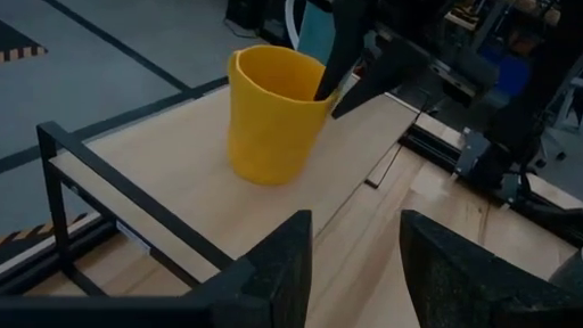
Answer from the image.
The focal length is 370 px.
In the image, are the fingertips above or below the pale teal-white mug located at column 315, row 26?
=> Below
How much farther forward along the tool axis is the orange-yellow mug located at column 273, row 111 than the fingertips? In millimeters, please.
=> 176 millimeters
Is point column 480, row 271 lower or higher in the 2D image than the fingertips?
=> Lower
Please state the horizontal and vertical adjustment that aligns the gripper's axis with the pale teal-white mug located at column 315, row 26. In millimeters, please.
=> Left 25 millimeters, then up 62 millimeters
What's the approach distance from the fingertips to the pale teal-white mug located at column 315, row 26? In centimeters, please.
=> 38.8 centimeters
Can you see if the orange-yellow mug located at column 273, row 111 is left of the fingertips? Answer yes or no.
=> Yes
